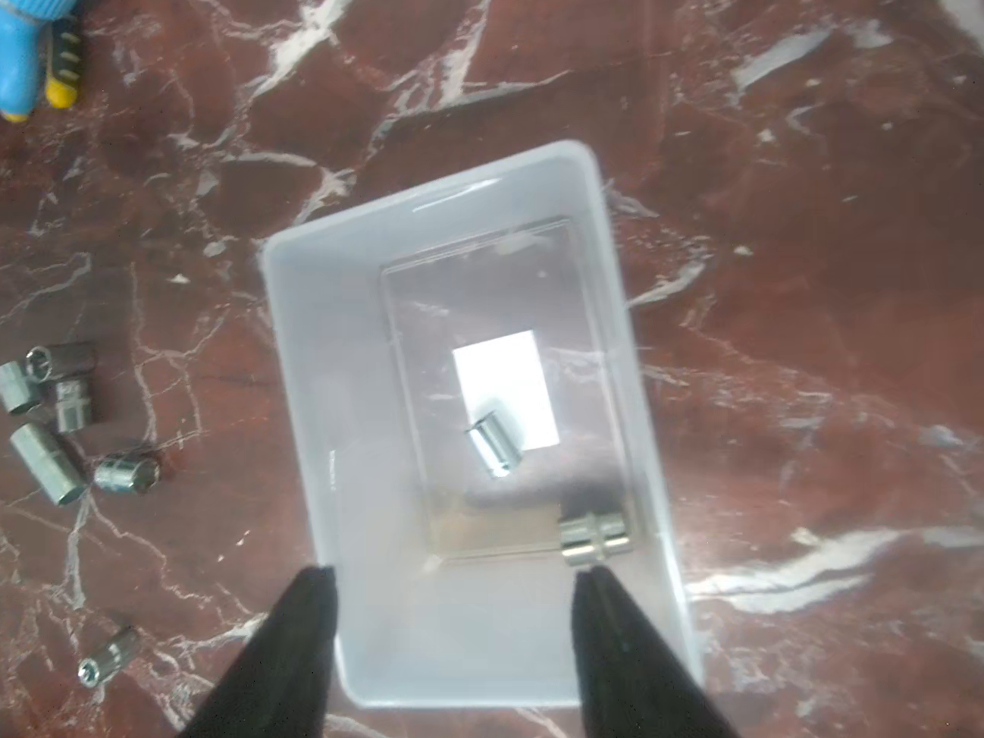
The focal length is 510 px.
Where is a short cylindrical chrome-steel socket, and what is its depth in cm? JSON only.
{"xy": [36, 444], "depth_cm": 28.7}
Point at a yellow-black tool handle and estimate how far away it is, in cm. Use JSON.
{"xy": [66, 43], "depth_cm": 27.7}
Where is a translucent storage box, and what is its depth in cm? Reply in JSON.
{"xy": [450, 296], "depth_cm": 22.6}
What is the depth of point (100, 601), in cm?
29.3
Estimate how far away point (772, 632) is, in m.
0.193
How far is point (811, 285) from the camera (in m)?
0.187
